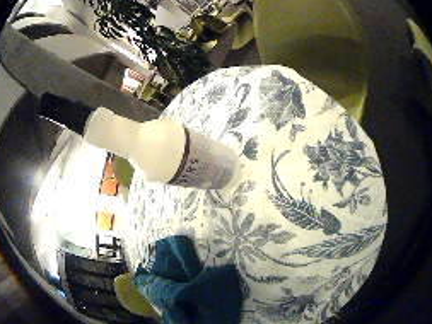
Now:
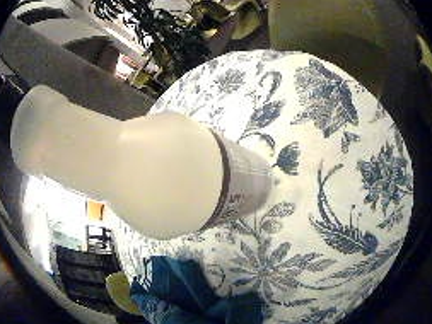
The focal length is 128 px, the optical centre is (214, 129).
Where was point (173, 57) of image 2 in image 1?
[176, 70]
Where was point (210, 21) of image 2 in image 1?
[210, 33]
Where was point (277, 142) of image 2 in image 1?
[244, 137]
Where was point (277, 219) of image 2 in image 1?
[243, 194]
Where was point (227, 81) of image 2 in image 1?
[214, 93]
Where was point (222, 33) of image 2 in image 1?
[222, 44]
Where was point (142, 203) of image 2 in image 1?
[147, 155]
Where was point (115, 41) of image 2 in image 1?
[120, 57]
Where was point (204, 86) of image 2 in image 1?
[198, 98]
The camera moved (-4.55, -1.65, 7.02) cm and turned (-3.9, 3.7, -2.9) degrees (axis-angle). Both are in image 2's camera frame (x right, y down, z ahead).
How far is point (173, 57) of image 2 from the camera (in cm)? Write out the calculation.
In image 1: (176, 70)
Lens distortion: too large to triangulate
Depth by eye ~ 137.8 cm
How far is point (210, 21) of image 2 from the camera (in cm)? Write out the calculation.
In image 1: (210, 33)
Lens distortion: too large to triangulate
Depth by eye ~ 216.3 cm
